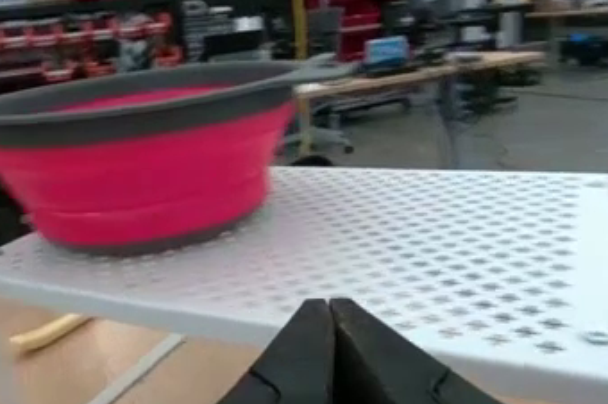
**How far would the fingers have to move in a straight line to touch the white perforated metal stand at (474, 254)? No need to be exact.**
17 cm.

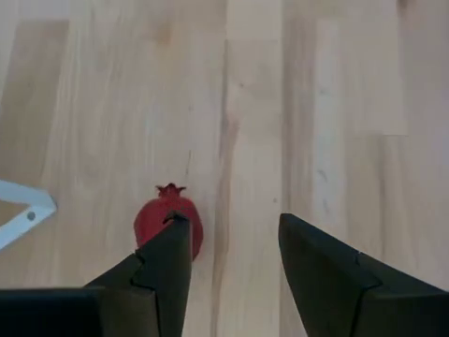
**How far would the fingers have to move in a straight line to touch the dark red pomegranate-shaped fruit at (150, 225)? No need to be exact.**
9 cm.

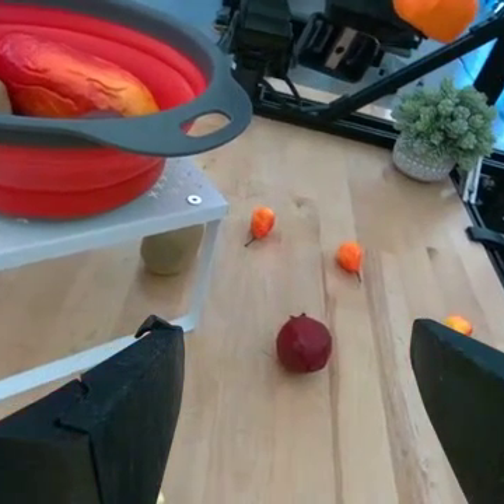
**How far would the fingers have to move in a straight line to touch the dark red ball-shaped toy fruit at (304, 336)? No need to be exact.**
26 cm.

